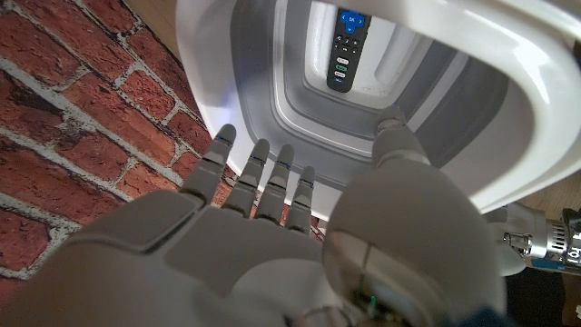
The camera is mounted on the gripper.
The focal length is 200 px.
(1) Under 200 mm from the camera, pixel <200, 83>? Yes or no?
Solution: Yes.
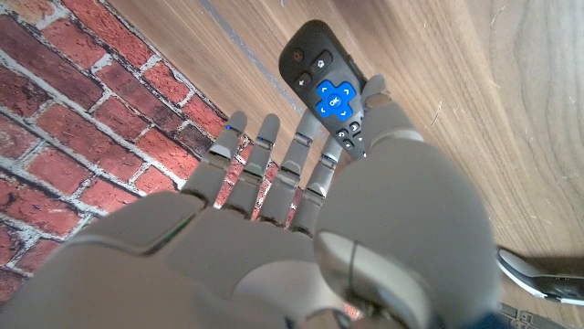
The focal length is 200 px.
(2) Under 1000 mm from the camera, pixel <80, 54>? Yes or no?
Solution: Yes.
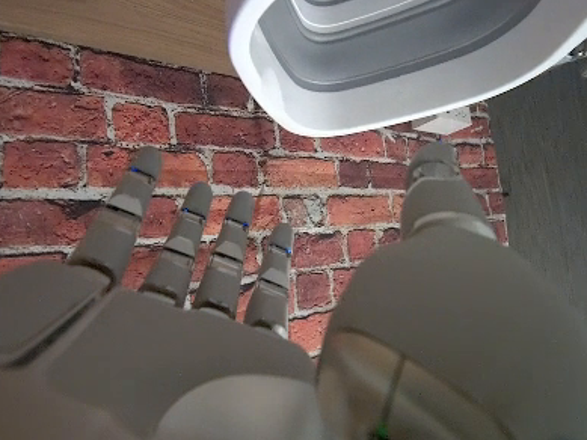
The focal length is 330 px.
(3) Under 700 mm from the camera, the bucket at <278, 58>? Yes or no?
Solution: Yes.
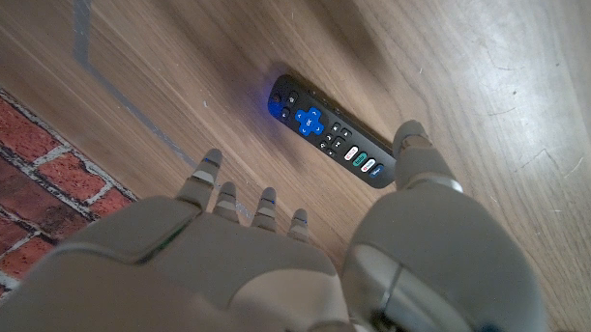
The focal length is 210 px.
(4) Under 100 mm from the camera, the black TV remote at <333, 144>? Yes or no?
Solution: No.
